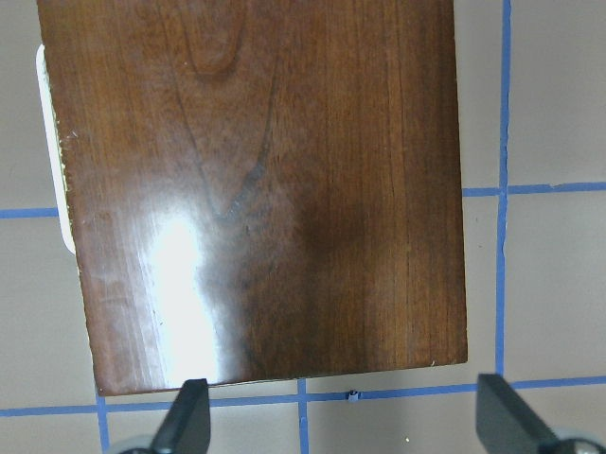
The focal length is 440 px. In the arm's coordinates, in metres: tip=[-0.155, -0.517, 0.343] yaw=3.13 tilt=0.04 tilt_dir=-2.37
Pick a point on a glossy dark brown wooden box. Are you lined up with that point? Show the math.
Glossy dark brown wooden box: at (259, 150)
Going straight down, the gripper lands at: (319, 295)
Offset right in the picture ≈ -0.038 m
Offset up in the picture ≈ 0.099 m
Picture right, in the arm's axes = (cos(yaw), sin(yaw)) = (cos(3.13), sin(3.13)) = (-1.000, 0.012)
Picture up, in the arm's axes = (-sin(yaw), cos(yaw)) = (-0.012, -1.000)
Move = offset right · picture right + offset up · picture up = -0.038 · (-1.000, 0.012) + 0.099 · (-0.012, -1.000) = (0.037, -0.099) m
Goal = tip + move = (-0.155, -0.517) + (0.037, -0.099) = (-0.118, -0.616) m
Length of the move = √(0.037² + (-0.099)²) = 0.106 m
Lined up (within 0.02 m)? 0.106 ≥ 0.02, so no
